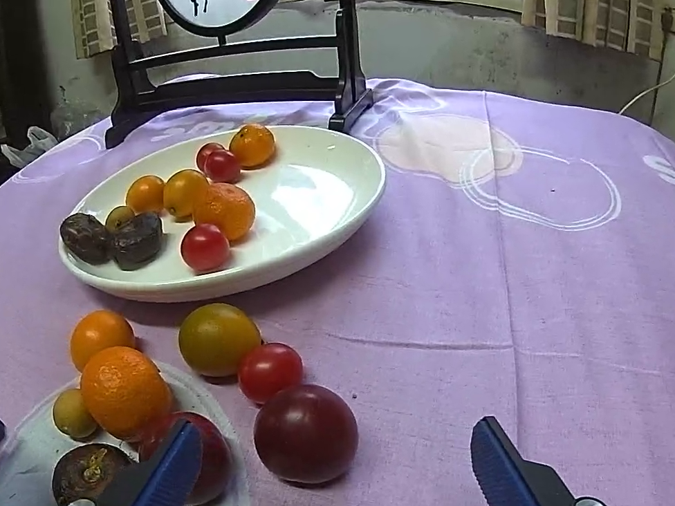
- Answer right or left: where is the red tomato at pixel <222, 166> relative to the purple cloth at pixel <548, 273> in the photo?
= left
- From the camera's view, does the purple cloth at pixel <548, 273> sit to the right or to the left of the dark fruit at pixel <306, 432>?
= right
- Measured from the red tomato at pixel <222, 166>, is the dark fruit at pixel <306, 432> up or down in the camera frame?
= down
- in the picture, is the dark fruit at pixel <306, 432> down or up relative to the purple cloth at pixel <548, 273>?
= down
